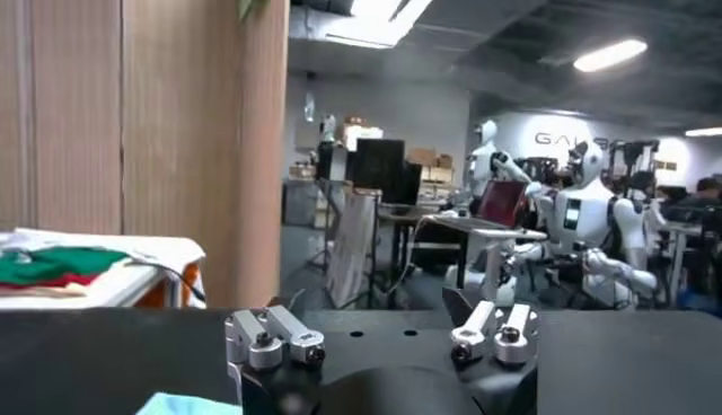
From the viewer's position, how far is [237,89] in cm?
184.1

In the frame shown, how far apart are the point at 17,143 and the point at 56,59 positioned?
0.425 meters

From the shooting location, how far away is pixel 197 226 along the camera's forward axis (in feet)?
5.905

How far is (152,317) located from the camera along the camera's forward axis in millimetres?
613

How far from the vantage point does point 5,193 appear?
5.342 ft

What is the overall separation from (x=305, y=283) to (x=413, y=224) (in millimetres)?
1526

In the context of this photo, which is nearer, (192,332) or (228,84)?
(192,332)

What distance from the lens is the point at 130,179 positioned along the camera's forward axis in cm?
160.5

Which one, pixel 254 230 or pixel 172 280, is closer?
pixel 172 280

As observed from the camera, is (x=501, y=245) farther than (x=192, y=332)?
Yes

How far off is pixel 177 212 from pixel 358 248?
1.325 m

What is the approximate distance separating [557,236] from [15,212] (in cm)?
270.5

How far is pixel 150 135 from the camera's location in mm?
1633

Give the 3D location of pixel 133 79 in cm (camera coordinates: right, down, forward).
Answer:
(-97.5, -55.2, 156.3)

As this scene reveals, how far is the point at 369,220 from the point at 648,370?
2113 mm

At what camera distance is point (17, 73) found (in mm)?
1546

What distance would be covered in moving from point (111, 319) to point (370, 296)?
2.062 metres

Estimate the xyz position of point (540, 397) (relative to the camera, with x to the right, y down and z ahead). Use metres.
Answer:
(0.212, 0.223, 0.436)

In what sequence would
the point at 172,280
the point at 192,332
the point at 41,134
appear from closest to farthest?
the point at 192,332
the point at 172,280
the point at 41,134

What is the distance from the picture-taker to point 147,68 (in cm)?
158.9

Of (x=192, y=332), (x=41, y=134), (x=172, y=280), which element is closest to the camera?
(x=192, y=332)

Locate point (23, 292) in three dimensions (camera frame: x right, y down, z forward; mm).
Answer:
(-598, 146, 646)

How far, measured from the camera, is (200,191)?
1.792 meters
